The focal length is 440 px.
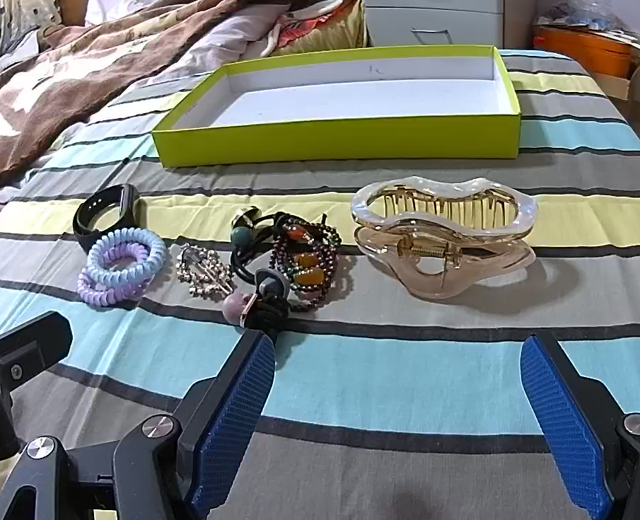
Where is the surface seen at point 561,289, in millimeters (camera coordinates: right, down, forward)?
(114, 15, 184)

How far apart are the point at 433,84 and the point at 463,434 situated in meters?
0.320

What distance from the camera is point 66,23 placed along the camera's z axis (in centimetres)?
212.7

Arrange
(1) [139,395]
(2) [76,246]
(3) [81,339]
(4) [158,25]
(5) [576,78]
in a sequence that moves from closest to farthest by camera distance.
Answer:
(1) [139,395] → (3) [81,339] → (2) [76,246] → (5) [576,78] → (4) [158,25]

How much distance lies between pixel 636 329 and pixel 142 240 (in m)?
0.281

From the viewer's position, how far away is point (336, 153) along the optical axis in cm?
29.5

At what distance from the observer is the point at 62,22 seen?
214.1 centimetres

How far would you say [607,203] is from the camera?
216 millimetres

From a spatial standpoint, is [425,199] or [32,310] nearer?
[425,199]

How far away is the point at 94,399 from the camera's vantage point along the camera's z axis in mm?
190

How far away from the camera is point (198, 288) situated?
233mm

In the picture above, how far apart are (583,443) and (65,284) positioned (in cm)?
29.7

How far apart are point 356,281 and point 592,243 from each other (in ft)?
0.419

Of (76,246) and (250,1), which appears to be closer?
(76,246)

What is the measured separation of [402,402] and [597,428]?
101mm

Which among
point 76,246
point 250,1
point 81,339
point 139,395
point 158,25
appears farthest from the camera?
point 158,25

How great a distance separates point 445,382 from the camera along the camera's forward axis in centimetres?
16.6

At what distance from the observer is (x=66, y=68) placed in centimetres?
112.1

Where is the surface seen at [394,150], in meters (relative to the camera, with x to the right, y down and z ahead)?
(0.049, -0.073, 0.282)

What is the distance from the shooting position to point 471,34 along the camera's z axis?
3.025ft

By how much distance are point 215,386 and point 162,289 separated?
0.159 metres

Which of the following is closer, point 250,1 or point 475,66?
point 475,66

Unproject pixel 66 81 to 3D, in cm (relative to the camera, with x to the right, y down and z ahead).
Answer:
(-60.3, -38.7, 82.1)
